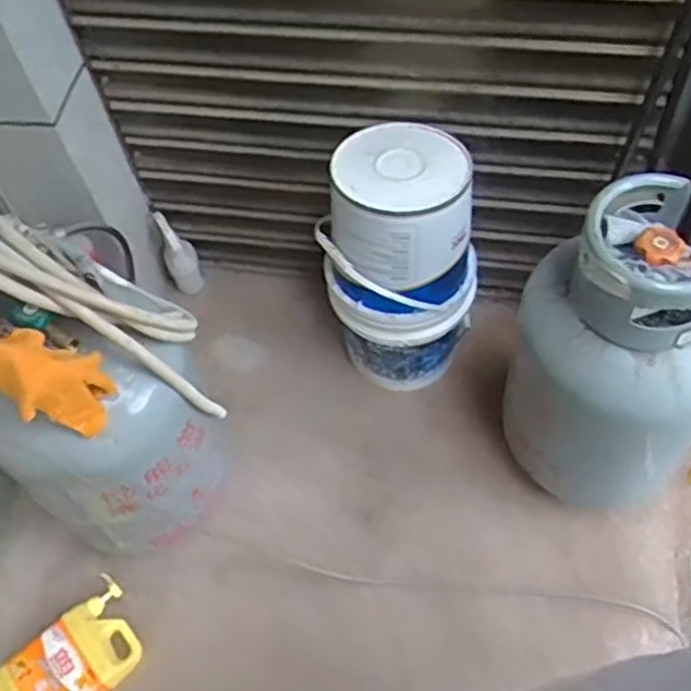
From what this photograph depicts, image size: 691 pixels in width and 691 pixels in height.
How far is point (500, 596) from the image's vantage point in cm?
146.7

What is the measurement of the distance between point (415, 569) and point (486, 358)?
0.480m

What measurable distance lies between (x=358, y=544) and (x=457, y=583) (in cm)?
19.9

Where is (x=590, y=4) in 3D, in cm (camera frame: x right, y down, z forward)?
(36.6, -50.9, 115.4)

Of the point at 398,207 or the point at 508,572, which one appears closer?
the point at 398,207

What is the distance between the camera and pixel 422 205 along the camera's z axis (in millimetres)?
1271

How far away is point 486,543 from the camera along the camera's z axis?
60.09 inches

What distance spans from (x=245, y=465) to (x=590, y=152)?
2.970ft

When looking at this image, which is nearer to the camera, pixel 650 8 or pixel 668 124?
pixel 650 8

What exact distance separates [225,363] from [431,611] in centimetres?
66.2

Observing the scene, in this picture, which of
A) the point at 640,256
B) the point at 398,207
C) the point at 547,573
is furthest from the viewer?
the point at 547,573

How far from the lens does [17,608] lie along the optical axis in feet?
4.948

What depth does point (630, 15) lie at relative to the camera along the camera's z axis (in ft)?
3.757

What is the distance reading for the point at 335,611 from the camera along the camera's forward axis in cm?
149.9

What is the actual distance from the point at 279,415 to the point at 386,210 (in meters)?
0.620

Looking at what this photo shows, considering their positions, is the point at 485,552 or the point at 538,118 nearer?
the point at 538,118

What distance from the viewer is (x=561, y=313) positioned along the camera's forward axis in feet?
3.755

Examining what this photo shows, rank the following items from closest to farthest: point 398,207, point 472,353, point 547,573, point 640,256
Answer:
1. point 640,256
2. point 398,207
3. point 547,573
4. point 472,353

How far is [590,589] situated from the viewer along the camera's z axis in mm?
1436

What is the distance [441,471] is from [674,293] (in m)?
0.759

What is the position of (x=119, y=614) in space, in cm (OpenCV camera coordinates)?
(-40.7, 48.0, 147.8)

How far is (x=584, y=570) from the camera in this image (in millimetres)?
1458

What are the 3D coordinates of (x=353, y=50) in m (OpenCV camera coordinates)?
(0.014, -0.489, 1.285)
